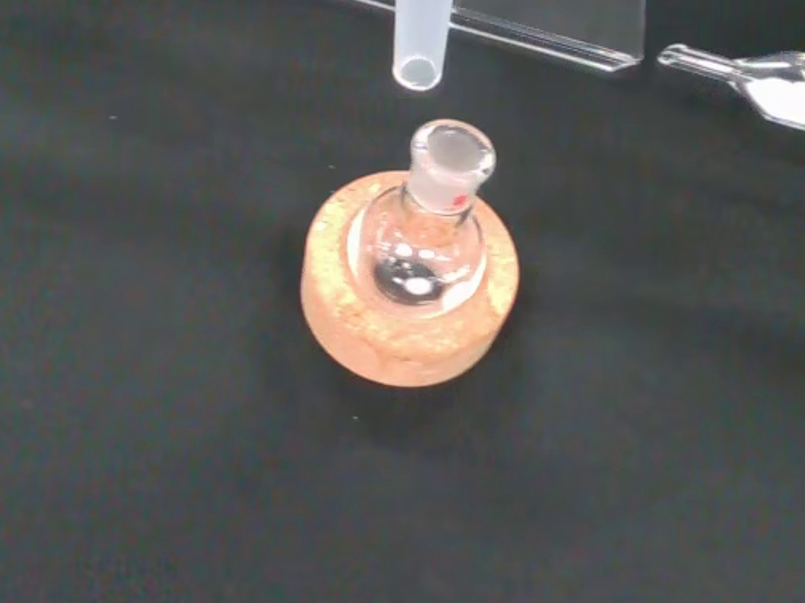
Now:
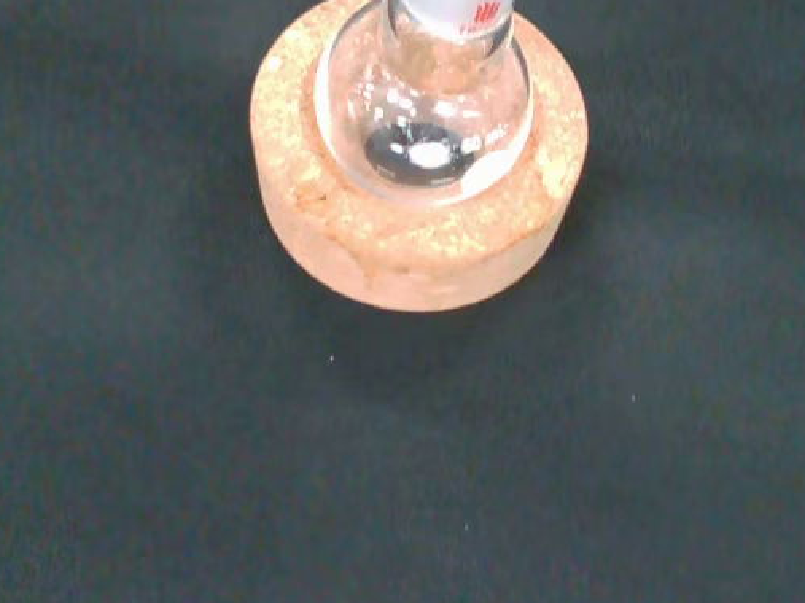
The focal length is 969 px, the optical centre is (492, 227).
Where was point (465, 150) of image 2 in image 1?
[442, 282]
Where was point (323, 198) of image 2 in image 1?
[357, 314]
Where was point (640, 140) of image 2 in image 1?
[549, 272]
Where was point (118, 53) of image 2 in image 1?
[201, 216]
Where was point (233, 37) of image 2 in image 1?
[276, 204]
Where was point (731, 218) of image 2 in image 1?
[608, 324]
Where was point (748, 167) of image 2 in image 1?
[619, 290]
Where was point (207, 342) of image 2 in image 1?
[275, 410]
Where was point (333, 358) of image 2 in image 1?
[356, 419]
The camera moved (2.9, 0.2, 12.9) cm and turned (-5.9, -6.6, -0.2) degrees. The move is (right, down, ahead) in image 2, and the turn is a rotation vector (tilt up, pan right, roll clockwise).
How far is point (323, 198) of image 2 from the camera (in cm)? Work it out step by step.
In image 1: (357, 314)
Lens distortion: small
Corrected for the turn = (357, 314) rotated by (5.9, 6.6, 0.2) degrees = (470, 213)
Parallax in x = 470 − 323 = 147 px
Pixels from centre = 470 − 492 = -22 px
Depth = (focal length × move right − pixels from centre × move ahead) / parallax = (969 × 2.9 − (-22) × 12.9) / 147 = (2810.1 − (-283.8)) / 147 = 3093.9 / 147 = 21.0 cm
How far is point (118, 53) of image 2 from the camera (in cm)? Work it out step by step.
In image 1: (201, 216)
Lens distortion: small
Corrected for the turn = (201, 216) rotated by (5.9, 6.6, 0.2) degrees = (318, 116)
Parallax in x = 318 − 118 = 200 px
Pixels from centre = 318 − 492 = -174 px
Depth = (focal length × move right − pixels from centre × move ahead) / parallax = (969 × 2.9 − (-174) × 12.9) / 200 = (2810.1 − (-2244.6)) / 200 = 5054.7 / 200 = 25.3 cm
